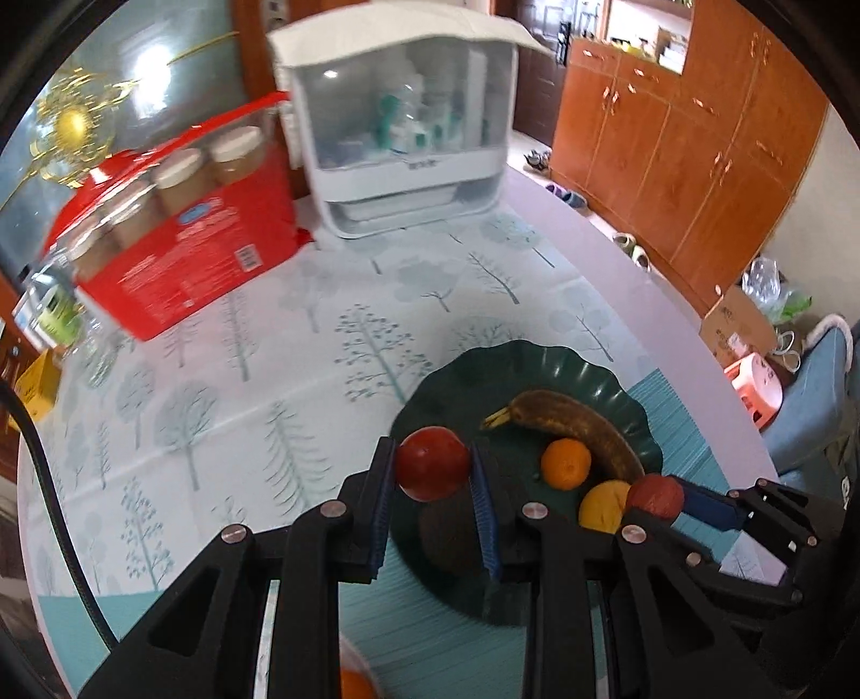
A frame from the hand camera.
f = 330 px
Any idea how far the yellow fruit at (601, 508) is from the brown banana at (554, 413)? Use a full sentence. The estimated distance from the brown banana at (554, 413) to the yellow fruit at (601, 508) is 8.6 centimeters.
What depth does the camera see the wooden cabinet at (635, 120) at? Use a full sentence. The distance between the lens and the wooden cabinet at (635, 120) is 106.9 centimeters.
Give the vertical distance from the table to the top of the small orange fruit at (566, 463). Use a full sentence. Measured up from the table, the highest point of the small orange fruit at (566, 463) is at 4.3 centimeters.
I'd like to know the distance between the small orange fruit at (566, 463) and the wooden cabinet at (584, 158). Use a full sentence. The direct distance between the small orange fruit at (566, 463) and the wooden cabinet at (584, 158) works out to 202.0 centimeters.
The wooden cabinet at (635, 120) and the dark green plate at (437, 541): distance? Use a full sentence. The distance from the wooden cabinet at (635, 120) to the dark green plate at (437, 541) is 191.2 centimeters.
